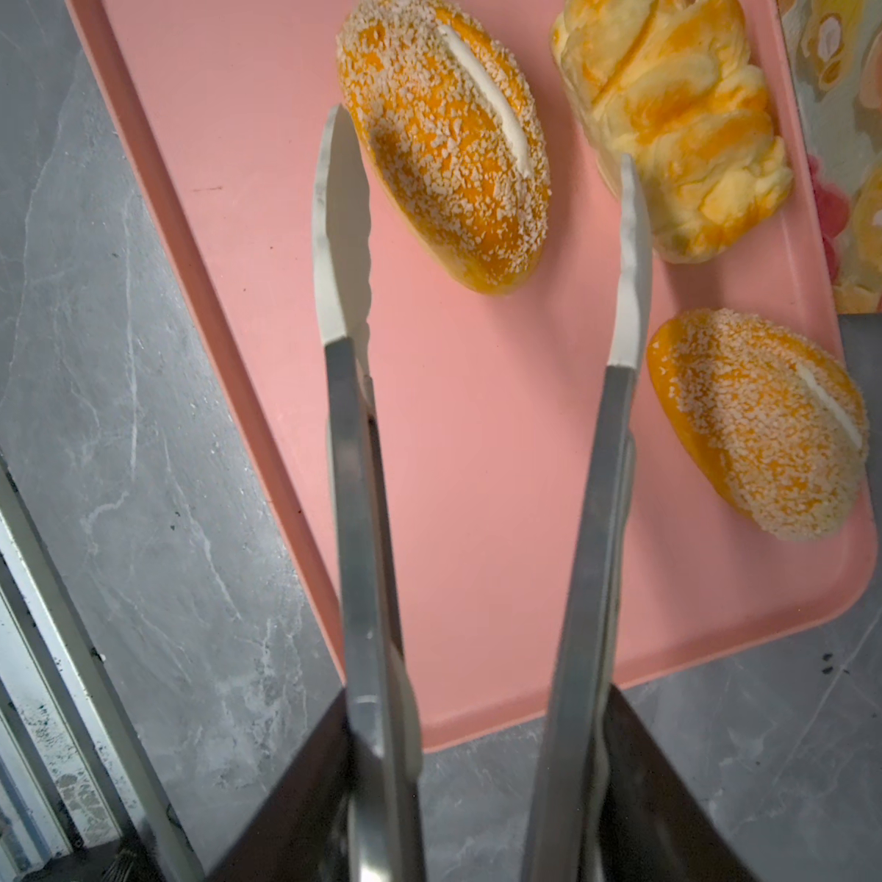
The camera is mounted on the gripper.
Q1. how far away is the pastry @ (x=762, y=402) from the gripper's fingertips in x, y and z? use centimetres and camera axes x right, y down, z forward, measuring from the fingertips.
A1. (11.0, -5.9, 9.5)

